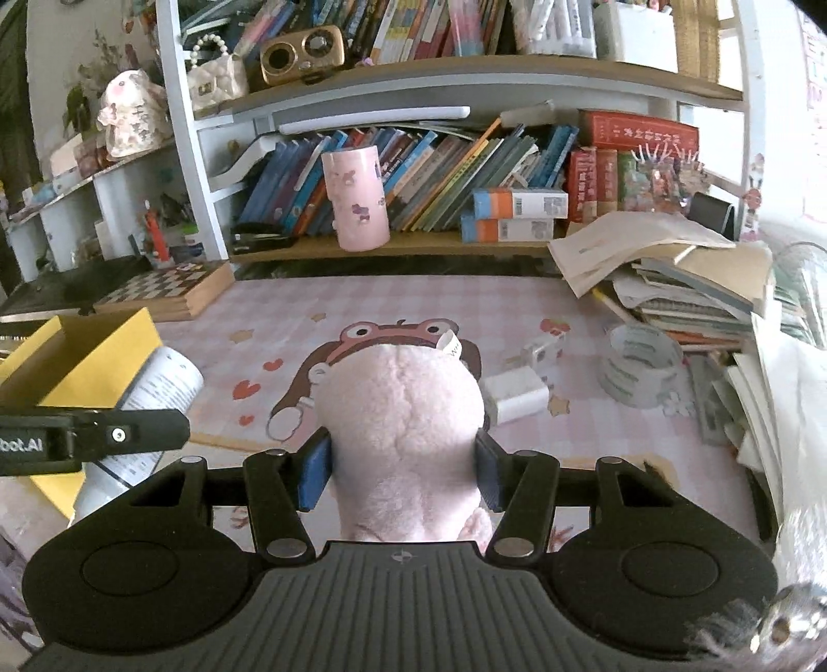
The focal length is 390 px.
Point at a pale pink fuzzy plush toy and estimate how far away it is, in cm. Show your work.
Position in the image: (406, 434)
Opposite edges: (332, 447), (474, 439)
Span in the image = sqrt((474 - 332)**2 + (447 - 439)**2) = 142 px
Real span ~ 4.7 cm
Depth = focal length * real span / span in the image = 390 * 4.7 / 142 = 12.9 cm
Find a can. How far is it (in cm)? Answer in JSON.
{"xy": [150, 402], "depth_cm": 14.9}
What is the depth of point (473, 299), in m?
0.510
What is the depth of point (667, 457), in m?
0.255
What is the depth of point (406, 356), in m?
0.137
